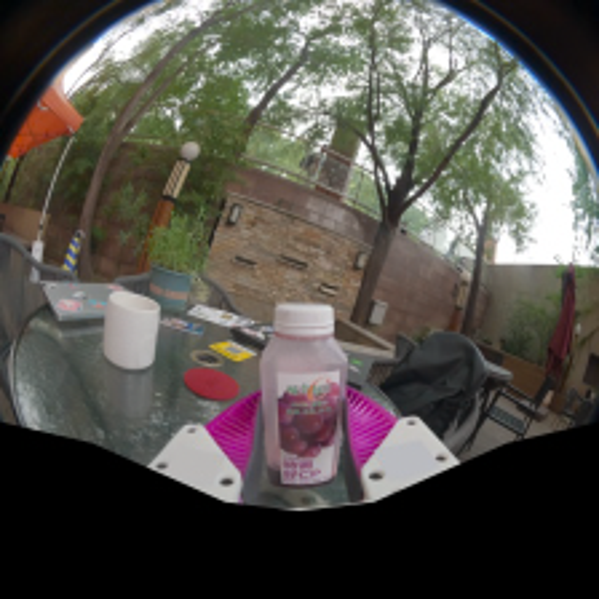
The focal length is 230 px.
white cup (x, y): x=129, y=330
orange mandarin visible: no
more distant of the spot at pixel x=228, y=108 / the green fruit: no green fruit in view
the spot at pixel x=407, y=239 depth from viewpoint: 4.12 m
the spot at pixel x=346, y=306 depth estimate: 3.93 m
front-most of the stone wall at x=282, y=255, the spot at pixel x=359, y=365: the spot at pixel x=359, y=365
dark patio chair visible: yes
